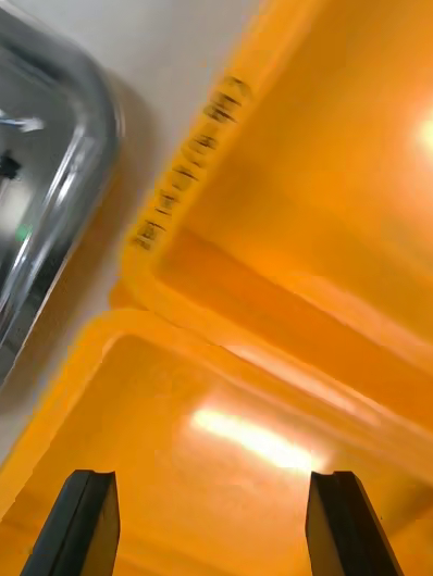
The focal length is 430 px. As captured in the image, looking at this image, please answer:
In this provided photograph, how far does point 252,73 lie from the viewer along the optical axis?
0.15 meters

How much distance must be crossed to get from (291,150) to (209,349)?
0.374ft

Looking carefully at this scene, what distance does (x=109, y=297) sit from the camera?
0.880 ft

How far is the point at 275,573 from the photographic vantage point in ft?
1.33

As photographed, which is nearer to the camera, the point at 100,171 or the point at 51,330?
the point at 100,171

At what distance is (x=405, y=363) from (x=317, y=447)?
9.6 cm

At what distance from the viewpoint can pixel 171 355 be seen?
0.952ft

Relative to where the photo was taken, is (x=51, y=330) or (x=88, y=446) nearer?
(x=51, y=330)

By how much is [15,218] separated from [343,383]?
0.20 meters

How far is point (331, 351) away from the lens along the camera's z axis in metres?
0.24

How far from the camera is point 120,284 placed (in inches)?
10.26

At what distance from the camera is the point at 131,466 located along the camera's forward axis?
1.113ft

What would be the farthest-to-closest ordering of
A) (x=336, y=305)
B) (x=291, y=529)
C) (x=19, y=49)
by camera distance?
(x=291, y=529) → (x=336, y=305) → (x=19, y=49)

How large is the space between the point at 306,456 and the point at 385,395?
123 mm

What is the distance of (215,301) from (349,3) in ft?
0.51

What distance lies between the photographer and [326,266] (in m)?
0.26

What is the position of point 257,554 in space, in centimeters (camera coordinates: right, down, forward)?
(3.7, 24.2, 39.3)

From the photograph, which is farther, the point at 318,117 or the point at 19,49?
the point at 318,117

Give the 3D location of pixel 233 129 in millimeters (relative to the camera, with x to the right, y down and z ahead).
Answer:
(6, -60, 160)

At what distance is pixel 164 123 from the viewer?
22.2 centimetres

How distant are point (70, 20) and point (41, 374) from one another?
219 mm

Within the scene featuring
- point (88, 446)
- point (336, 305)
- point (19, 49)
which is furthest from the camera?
point (88, 446)

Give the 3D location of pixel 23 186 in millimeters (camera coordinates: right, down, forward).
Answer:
(-108, -57, 236)
